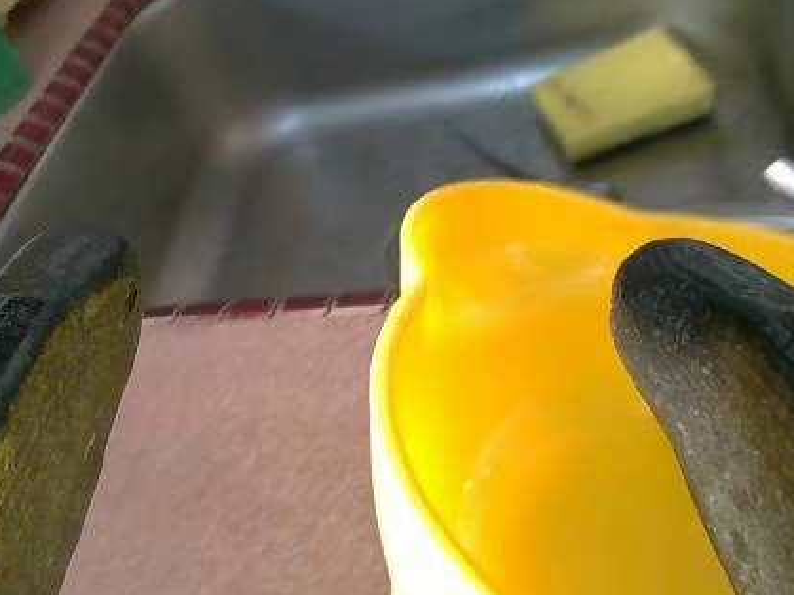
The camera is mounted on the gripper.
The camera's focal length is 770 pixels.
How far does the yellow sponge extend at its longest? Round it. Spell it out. four inches
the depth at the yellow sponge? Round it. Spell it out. nineteen inches
